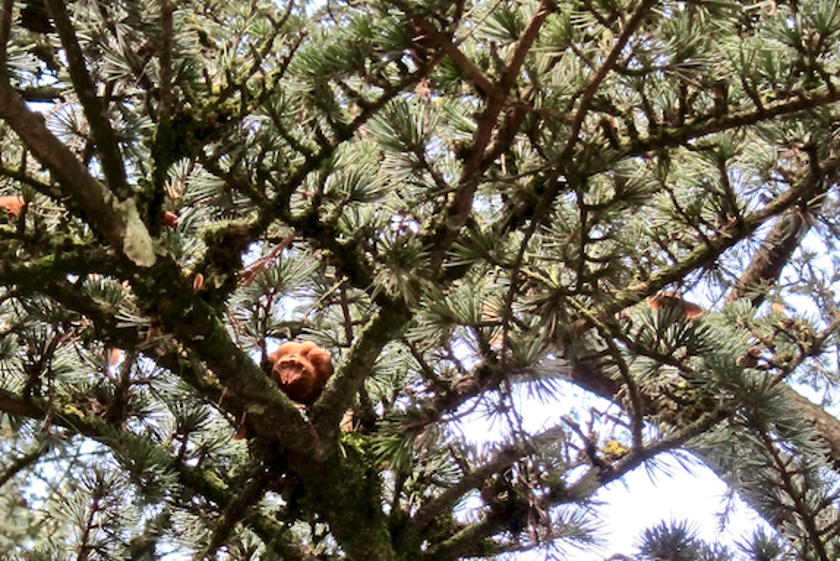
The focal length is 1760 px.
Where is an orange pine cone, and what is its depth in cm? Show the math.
Pixel: (300, 371)
Edge pixels: (278, 347), (321, 391)
Apparent size = √((321 - 278)² + (391 - 347)²) = 62 px
Physical size ≈ 5.5 cm
Depth = focal length × physical size / apparent size = 1760 × 5.5 / 62 = 156.1 cm
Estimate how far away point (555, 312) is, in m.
1.397
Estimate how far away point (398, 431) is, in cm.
147.8
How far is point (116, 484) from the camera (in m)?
1.548
